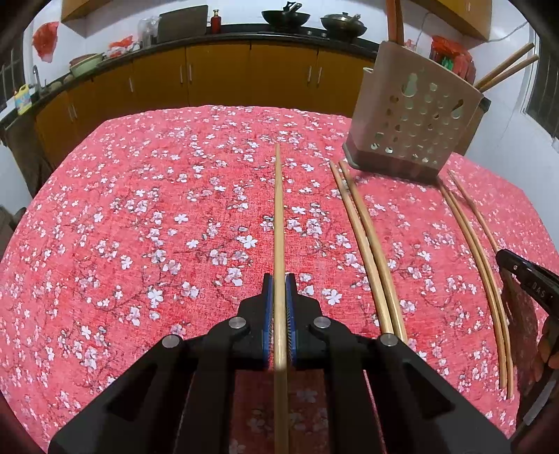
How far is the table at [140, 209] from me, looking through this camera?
15.9 cm
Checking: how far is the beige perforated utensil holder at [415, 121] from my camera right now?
16.9 cm
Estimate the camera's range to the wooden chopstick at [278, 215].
16.3 cm
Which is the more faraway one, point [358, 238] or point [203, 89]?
Point [203, 89]
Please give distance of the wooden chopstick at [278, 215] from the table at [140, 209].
11.9 cm
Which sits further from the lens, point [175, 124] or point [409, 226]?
Point [175, 124]
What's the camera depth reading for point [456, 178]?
25.8 cm
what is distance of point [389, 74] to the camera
13.5 cm
